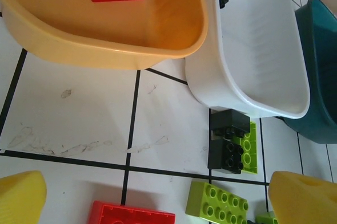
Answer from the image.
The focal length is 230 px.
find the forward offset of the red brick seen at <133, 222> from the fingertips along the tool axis 3.8 centimetres.
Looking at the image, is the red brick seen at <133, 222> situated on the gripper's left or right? Left.
